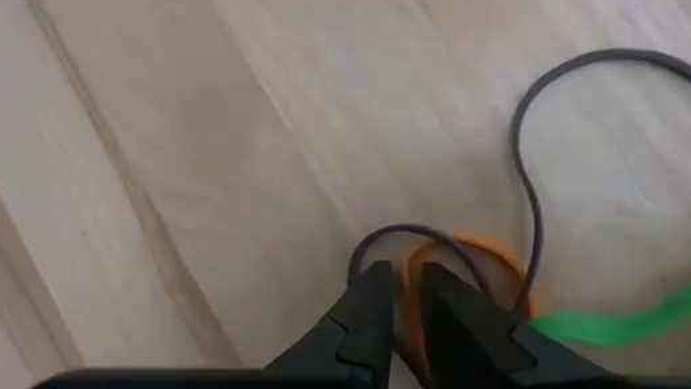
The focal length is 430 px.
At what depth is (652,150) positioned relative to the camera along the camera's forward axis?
0.310 feet

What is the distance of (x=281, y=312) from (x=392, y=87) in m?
0.067

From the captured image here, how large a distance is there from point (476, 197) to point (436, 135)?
0.060 ft

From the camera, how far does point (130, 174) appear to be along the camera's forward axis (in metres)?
0.131

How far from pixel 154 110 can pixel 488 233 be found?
0.327 feet

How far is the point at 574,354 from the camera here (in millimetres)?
61

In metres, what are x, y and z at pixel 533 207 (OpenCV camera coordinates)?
(0.045, 0.003, 0.101)

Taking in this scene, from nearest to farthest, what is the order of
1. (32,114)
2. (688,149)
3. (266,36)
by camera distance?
1. (688,149)
2. (266,36)
3. (32,114)

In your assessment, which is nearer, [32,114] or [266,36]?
[266,36]

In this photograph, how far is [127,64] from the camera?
0.432 ft

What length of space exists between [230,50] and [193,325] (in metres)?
0.079

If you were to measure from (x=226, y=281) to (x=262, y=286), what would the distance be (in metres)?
0.011

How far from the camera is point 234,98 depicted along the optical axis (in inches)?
4.82

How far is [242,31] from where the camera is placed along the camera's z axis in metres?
0.122

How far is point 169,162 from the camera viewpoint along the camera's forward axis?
0.419ft

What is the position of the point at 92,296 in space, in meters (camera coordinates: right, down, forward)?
(-0.077, 0.031, 0.135)

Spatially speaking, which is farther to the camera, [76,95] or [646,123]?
[76,95]

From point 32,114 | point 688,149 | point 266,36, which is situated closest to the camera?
point 688,149

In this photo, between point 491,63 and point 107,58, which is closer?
point 491,63

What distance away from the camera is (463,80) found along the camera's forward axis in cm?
10.6

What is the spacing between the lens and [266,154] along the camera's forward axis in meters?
0.120

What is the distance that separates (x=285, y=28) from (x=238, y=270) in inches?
2.65

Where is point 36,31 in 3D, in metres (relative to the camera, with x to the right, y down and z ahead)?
(-0.096, -0.051, 0.140)
